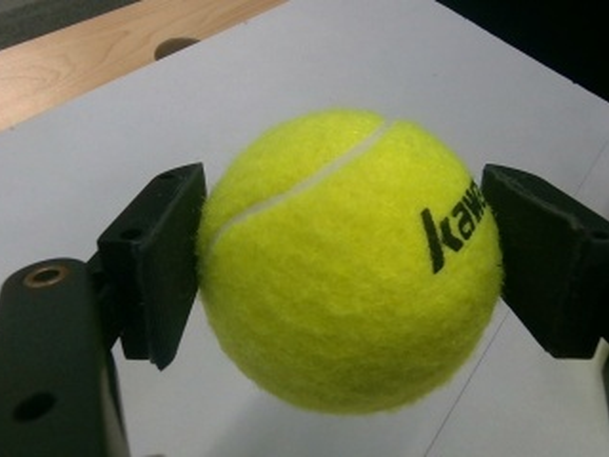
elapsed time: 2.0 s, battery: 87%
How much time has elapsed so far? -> 2.0 seconds
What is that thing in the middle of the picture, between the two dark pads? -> It is a tennis ball.
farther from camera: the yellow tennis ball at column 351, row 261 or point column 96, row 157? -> Point column 96, row 157 is further.
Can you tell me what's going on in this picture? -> A black gripper has its two jaws on either side of a bright yellow tennis ball, above a pale surface with some light wood behind it.
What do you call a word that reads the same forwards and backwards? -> A word like that is called a palindrome.
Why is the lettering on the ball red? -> It's actually black.
